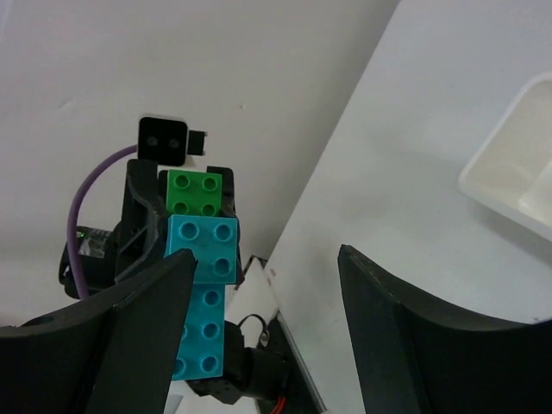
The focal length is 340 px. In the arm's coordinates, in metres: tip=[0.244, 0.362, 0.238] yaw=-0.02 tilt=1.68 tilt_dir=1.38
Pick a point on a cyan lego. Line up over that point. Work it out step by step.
Cyan lego: pixel (210, 236)
Spot straight below the gripper: (549, 373)
Offset right in the image: about -0.023 m
Offset up in the image: about 0.020 m
Image right, in the arm's axes = (cos(yaw), sin(yaw)) = (cos(-0.02), sin(-0.02)) = (1.000, -0.020)
Image up, in the arm's axes = (-sin(yaw), cos(yaw)) = (0.020, 1.000)
Move = offset right * image right + offset up * image up = -0.023 * (1.000, -0.020) + 0.020 * (0.020, 1.000) = (-0.023, 0.020) m
Target = tip + move = (0.244, 0.362) + (-0.023, 0.020) = (0.221, 0.382) m
Distance to move = sqrt((-0.023)^2 + 0.020^2) = 0.030 m
Lined up before the move (within 0.02 m)? 0.030 >= 0.02, so no
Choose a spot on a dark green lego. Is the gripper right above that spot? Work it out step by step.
Dark green lego: pixel (194, 193)
Spot straight below the gripper: (549, 373)
Offset right in the image: about -0.031 m
Offset up in the image: about 0.056 m
Image right, in the arm's axes = (cos(yaw), sin(yaw)) = (cos(-0.02), sin(-0.02)) = (1.000, -0.020)
Image up, in the arm's axes = (-sin(yaw), cos(yaw)) = (0.020, 1.000)
Move = offset right * image right + offset up * image up = -0.031 * (1.000, -0.020) + 0.056 * (0.020, 1.000) = (-0.030, 0.057) m
Target = tip + move = (0.244, 0.362) + (-0.030, 0.057) = (0.214, 0.419) m
Distance to move = sqrt((-0.030)^2 + 0.057^2) = 0.064 m
Lined up (within 0.02 m)? 0.064 >= 0.02, so no
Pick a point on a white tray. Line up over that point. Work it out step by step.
White tray: pixel (509, 174)
Spot straight below the gripper: (549, 373)
Offset right in the image: about 0.068 m, ignoring height (the point only appears left of the landing spot because of the viewpoint)
Offset up in the image: about 0.116 m
Image right, in the arm's axes = (cos(yaw), sin(yaw)) = (cos(-0.02), sin(-0.02)) = (1.000, -0.020)
Image up, in the arm's axes = (-sin(yaw), cos(yaw)) = (0.020, 1.000)
Move = offset right * image right + offset up * image up = 0.068 * (1.000, -0.020) + 0.116 * (0.020, 1.000) = (0.070, 0.115) m
Target = tip + move = (0.244, 0.362) + (0.070, 0.115) = (0.314, 0.477) m
Distance to move = sqrt(0.070^2 + 0.115^2) = 0.135 m
Lined up before the move (within 0.02 m)? 0.135 >= 0.02, so no
